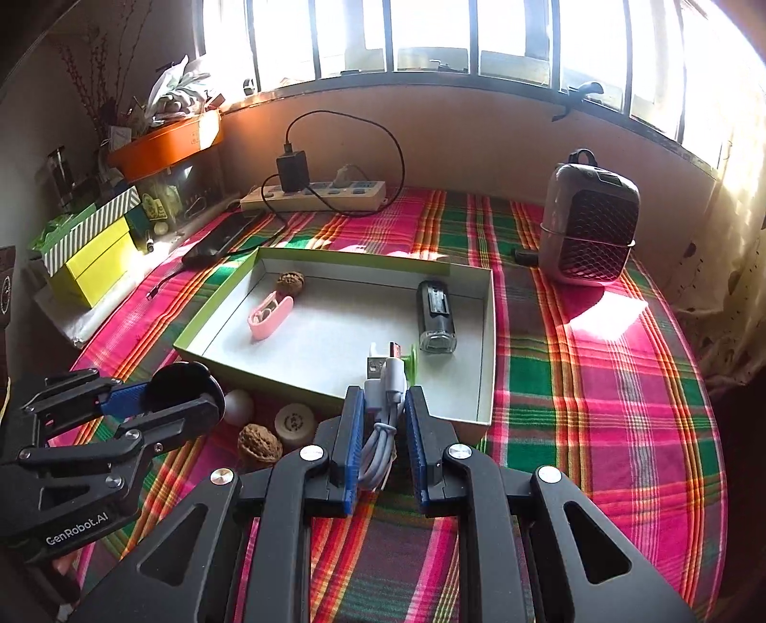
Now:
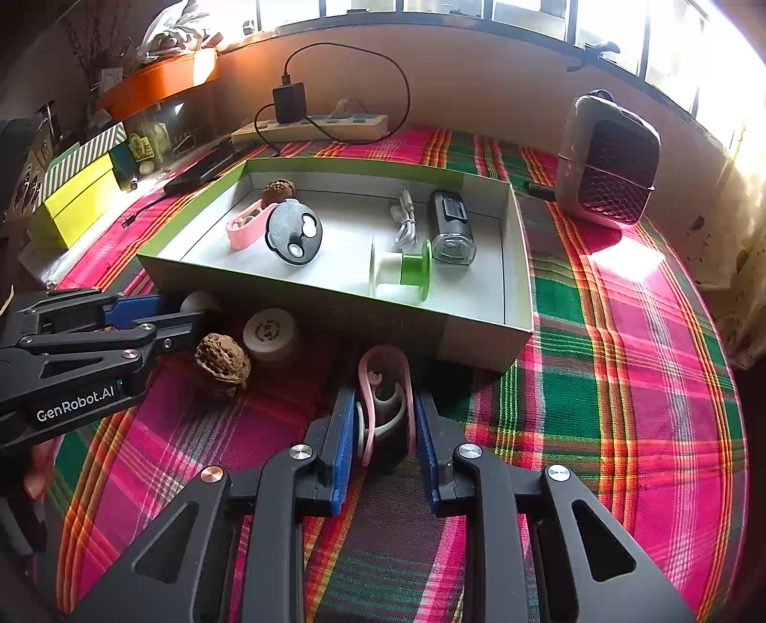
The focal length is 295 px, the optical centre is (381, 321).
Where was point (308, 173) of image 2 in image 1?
[315, 263]
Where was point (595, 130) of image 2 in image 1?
[573, 201]
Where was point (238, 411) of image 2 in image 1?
hidden
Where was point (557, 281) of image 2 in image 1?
[531, 357]
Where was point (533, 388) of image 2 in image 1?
[499, 458]
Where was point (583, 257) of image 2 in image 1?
[559, 327]
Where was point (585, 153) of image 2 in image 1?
[564, 225]
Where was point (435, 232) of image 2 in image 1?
[422, 325]
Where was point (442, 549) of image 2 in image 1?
[423, 574]
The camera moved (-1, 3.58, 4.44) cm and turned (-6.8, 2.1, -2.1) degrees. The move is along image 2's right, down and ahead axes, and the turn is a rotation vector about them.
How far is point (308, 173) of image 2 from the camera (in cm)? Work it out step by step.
Same point in image 1: (315, 263)
Lens distortion: too large to triangulate
Estimated depth ≈ 23.1 cm
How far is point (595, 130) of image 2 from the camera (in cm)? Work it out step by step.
Same point in image 1: (573, 201)
Lens distortion: too large to triangulate
Estimated depth ≈ 16.4 cm
